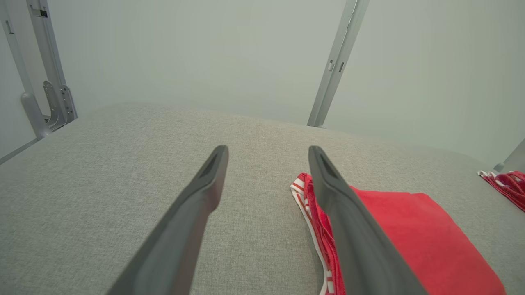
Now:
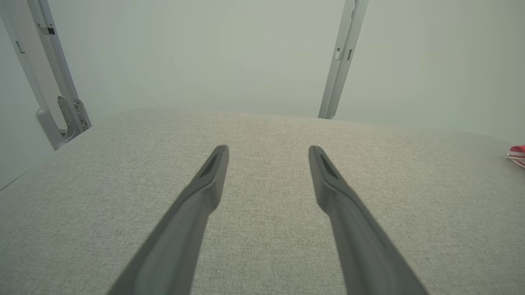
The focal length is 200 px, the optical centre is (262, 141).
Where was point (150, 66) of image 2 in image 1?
[145, 60]
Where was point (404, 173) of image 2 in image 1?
[383, 184]
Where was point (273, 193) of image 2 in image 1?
[261, 194]
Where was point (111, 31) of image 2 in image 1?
[107, 20]
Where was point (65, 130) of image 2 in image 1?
[48, 116]
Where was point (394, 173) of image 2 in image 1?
[374, 183]
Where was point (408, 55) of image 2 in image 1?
[395, 73]
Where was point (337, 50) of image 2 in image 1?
[330, 61]
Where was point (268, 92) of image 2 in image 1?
[261, 96]
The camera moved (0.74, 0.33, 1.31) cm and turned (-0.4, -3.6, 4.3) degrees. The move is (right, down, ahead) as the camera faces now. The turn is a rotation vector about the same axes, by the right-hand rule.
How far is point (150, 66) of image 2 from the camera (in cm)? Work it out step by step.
Same point in image 1: (145, 60)
Lens distortion: small
With the camera's turn undone = (145, 60) rotated by (0.4, 3.6, -4.3) degrees = (155, 69)
Parallax in x = 155 − 150 = 5 px, too small to triangulate
Estimated depth ≈ 61.8 cm
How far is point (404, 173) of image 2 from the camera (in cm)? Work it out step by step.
Same point in image 1: (383, 184)
Lens distortion: small
With the camera's turn undone = (383, 184) rotated by (0.4, 3.6, -4.3) degrees = (404, 174)
Parallax in y = 174 − 173 = 1 px, too small to triangulate
Estimated depth ≈ 30.3 cm
